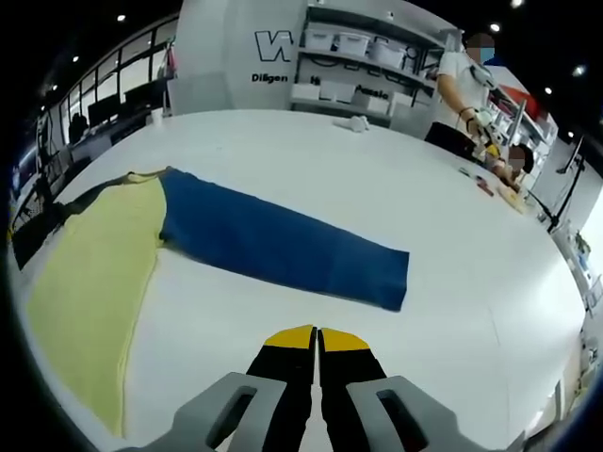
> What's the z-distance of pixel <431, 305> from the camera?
Approximately 18.7 cm
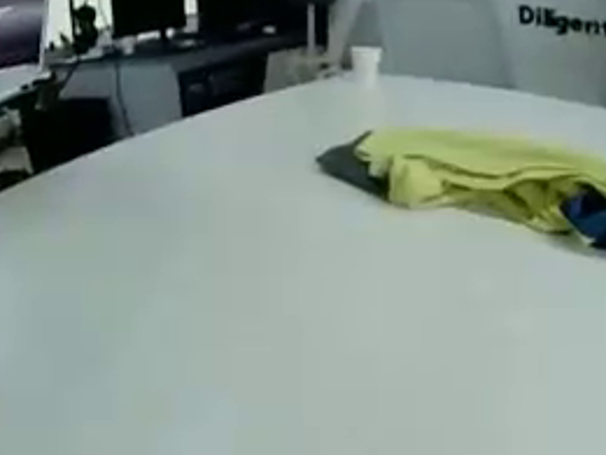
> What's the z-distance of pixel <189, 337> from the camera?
Approximately 30.0 cm
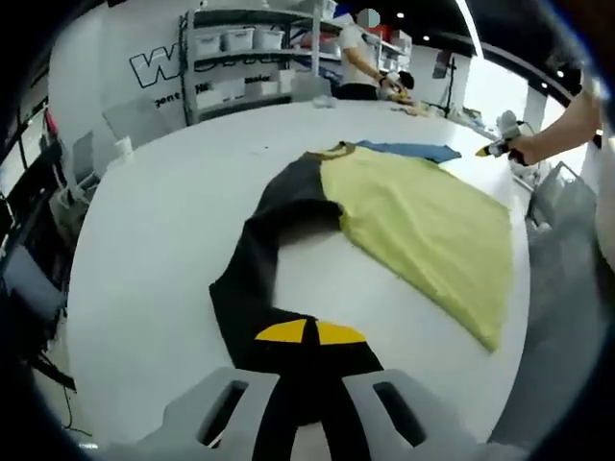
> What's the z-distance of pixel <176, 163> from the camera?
Approximately 40.4 cm
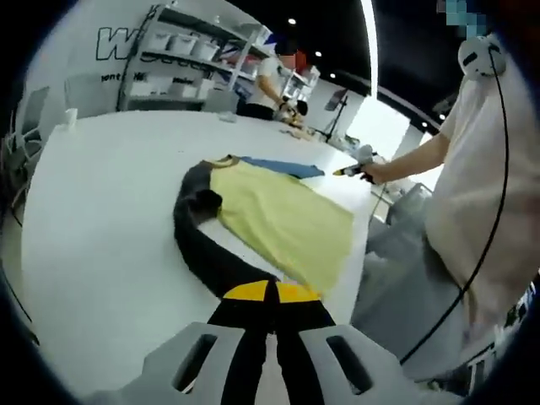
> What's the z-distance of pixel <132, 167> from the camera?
Approximately 32.3 cm
